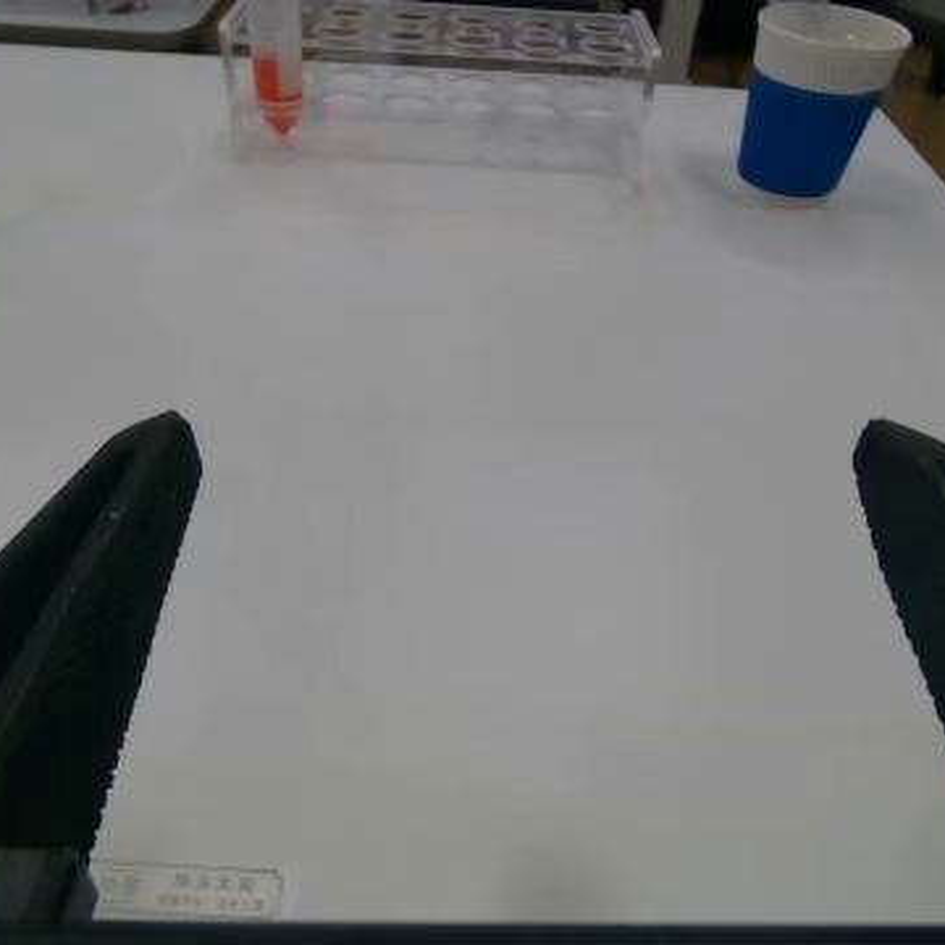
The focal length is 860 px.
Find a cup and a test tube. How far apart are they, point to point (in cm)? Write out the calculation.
Cup: pixel (828, 48), depth ≈ 42.7 cm
Test tube: pixel (274, 40), depth ≈ 45.9 cm
Offset across the image ≈ 28.7 cm
Depth offset = 45.9 - 42.7 = 3.2 cm
Straight-line distance = √(offset across the image² + depth offset²) = √(28.7² + 3.2²) = 28.9 cm
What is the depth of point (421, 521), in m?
0.304
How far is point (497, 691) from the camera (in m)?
0.256
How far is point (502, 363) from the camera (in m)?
0.373
